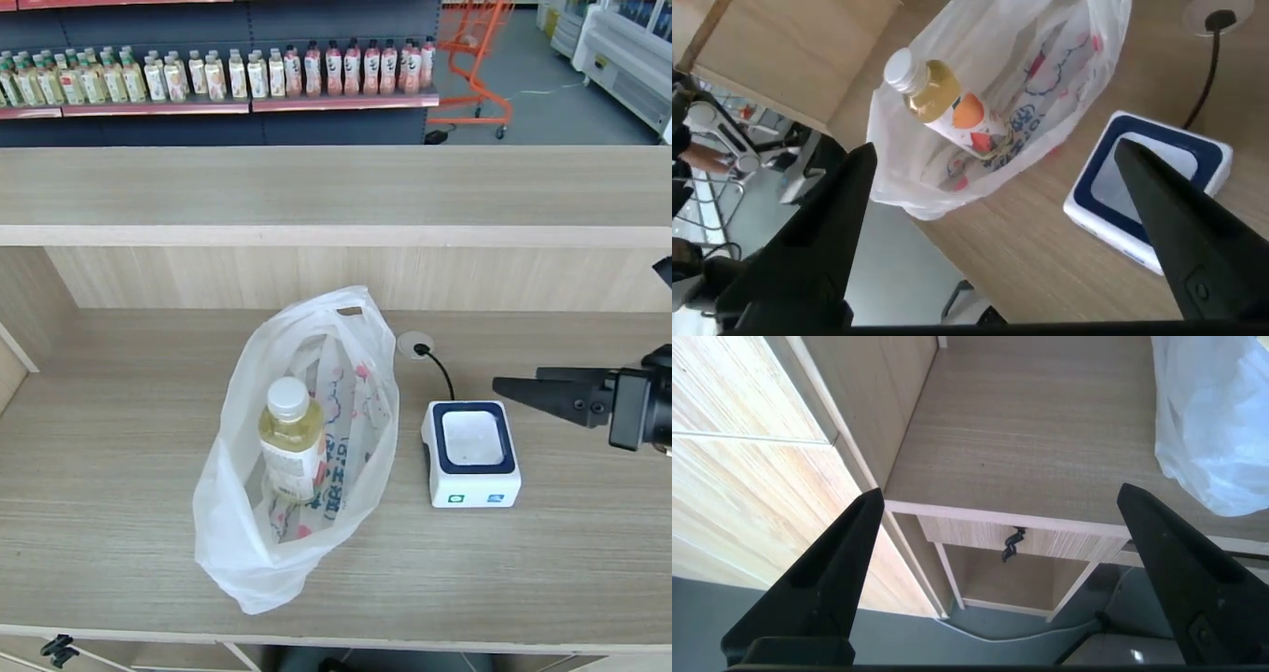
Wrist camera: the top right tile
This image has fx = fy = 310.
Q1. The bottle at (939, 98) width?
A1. 2.2 inches

